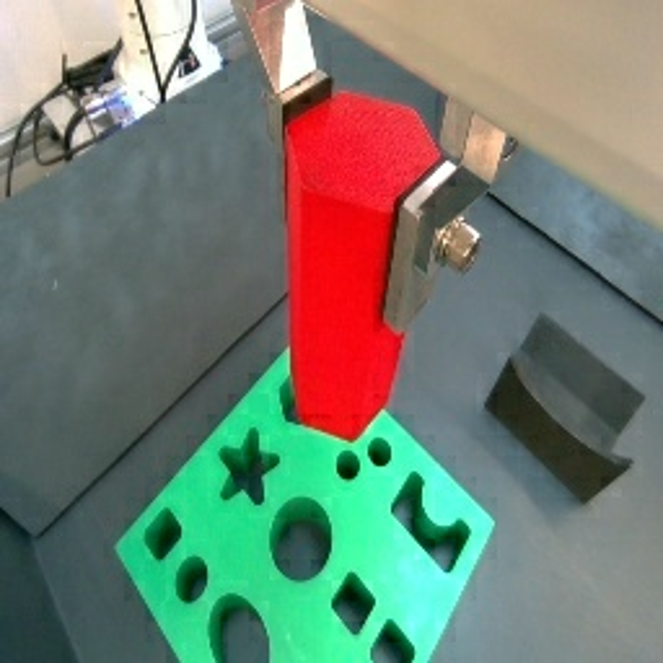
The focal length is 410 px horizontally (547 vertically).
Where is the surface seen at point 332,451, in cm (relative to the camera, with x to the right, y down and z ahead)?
(0.8, 8.1, 37.5)

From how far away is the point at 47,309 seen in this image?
1.200ft

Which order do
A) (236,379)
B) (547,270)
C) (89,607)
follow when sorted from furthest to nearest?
(547,270)
(236,379)
(89,607)

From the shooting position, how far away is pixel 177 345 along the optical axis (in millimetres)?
445

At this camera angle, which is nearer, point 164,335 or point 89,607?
point 89,607

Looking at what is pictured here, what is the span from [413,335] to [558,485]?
19.4cm

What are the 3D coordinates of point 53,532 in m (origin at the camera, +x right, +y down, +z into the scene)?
(-0.262, 0.144, 0.389)

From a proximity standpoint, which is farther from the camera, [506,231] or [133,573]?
[506,231]

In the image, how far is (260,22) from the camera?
0.118 meters

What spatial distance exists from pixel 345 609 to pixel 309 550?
0.166 feet

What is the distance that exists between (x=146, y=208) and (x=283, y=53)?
13.31 inches

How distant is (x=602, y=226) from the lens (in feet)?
1.897

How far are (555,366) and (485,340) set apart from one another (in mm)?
79

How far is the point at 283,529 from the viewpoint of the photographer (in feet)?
1.262

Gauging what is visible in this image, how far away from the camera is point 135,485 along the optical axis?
411 millimetres

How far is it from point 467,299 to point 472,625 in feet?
0.942

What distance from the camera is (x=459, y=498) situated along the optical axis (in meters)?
0.357

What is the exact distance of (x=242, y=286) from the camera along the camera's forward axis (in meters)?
0.484

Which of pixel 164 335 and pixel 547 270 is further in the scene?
pixel 547 270

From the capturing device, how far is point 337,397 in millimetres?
165

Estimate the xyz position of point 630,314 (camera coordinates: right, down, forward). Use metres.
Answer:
(0.393, -0.019, 0.514)

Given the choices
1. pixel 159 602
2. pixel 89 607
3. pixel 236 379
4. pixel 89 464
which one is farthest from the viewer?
pixel 236 379

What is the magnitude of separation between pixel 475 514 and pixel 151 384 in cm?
33.4
